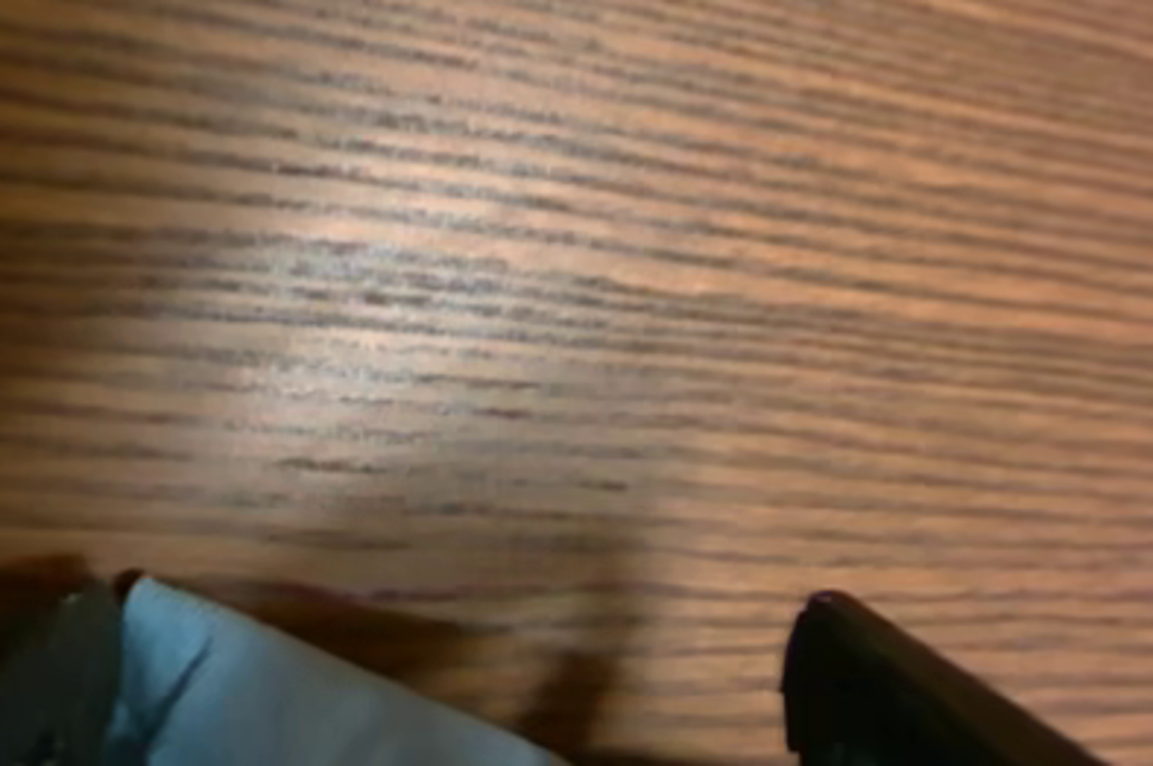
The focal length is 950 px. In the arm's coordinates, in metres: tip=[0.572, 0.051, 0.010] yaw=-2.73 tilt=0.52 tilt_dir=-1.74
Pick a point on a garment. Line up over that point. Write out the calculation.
Garment: at (258, 729)
Spot straight below the gripper: (411, 577)
Gap right in the picture ≈ -0.018 m
Gap up in the picture ≈ -0.012 m
Picture right, in the arm's axes = (cos(yaw), sin(yaw)) = (cos(-2.73), sin(-2.73)) = (-0.916, -0.400)
Picture up, in the arm's axes = (-sin(yaw), cos(yaw)) = (0.400, -0.916)
Move = gap right · picture right + gap up · picture up = -0.018 · (-0.916, -0.400) + (-0.012) · (0.400, -0.916) = (0.012, 0.018) m
Target = tip + move = (0.572, 0.051) + (0.012, 0.018) = (0.584, 0.069) m
Distance to move = √(0.012² + 0.018²) = 0.022 m
Lined up before moving (within 0.02 m)? 0.022 ≥ 0.02, so no
